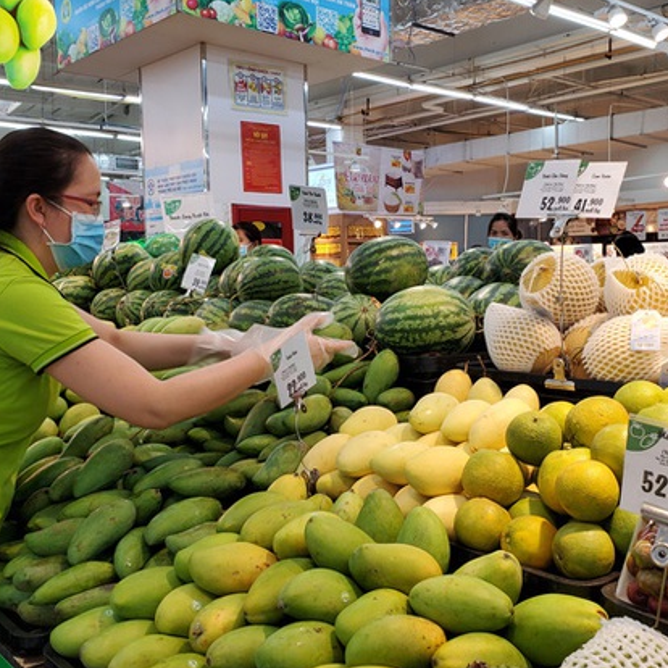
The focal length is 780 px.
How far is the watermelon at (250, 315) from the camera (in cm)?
271.3
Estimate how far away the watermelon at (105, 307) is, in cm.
359.4
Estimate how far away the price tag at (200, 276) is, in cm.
311.5
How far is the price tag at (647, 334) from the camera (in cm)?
187.1
